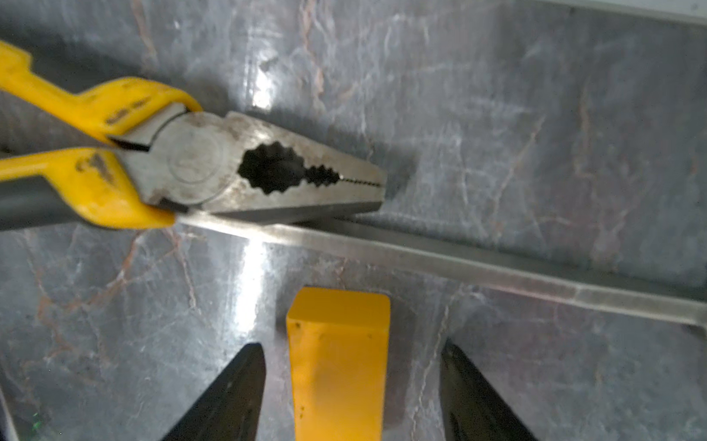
What's the as-the-crow-flies distance from the surface at x=264, y=52 to the surface at x=668, y=433?
1: 0.08 m 2: 0.17 m
=> 2
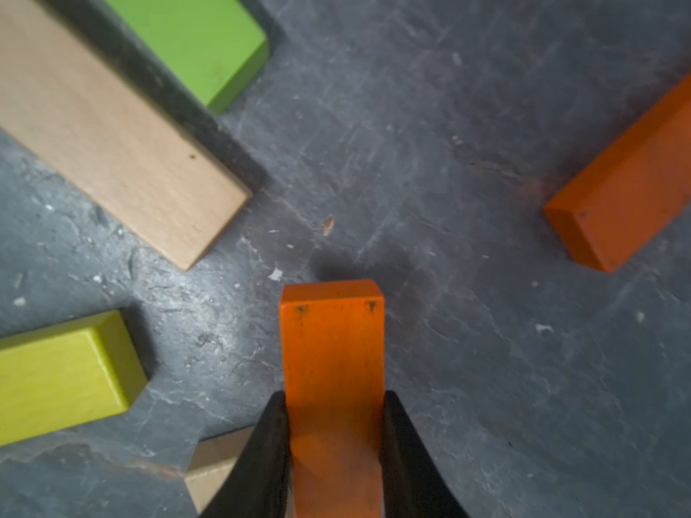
What's the as-the-crow-flies distance from the surface at x=350, y=123 to the surface at x=475, y=22?
1: 0.09 m 2: 0.05 m
=> 2
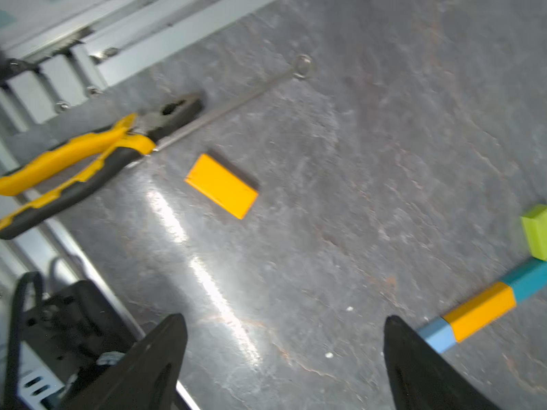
What's the as-the-crow-flies distance from the surface at x=224, y=240 to the surface at x=131, y=333?
1: 0.13 m 2: 0.08 m
=> 1
